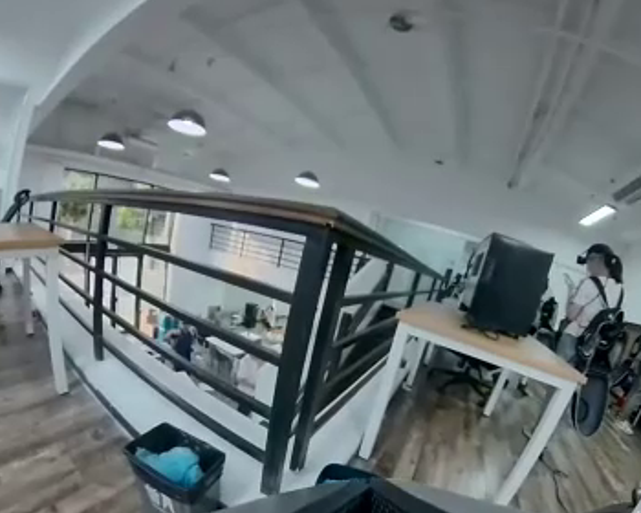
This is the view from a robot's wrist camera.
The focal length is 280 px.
Comparing how far the spot at (x=385, y=446) and the spot at (x=218, y=488) are from the camera, the farther is the spot at (x=385, y=446).
Comparing how far the spot at (x=557, y=154) and the spot at (x=401, y=180) are from the camera, the farther is the spot at (x=401, y=180).
Comparing how far the spot at (x=343, y=171) and the spot at (x=539, y=436) are from the camera, the farther is the spot at (x=343, y=171).
Measured in 3D, the distance from the spot at (x=557, y=154) to the spot at (x=359, y=453) is 518 centimetres.
The depth of the spot at (x=359, y=453) is 110 centimetres.
The Euclidean distance from the spot at (x=401, y=180) to the spot at (x=539, y=436) measures 633 centimetres.
As the crow flies, the spot at (x=218, y=488) to the spot at (x=343, y=171) is 708 centimetres.
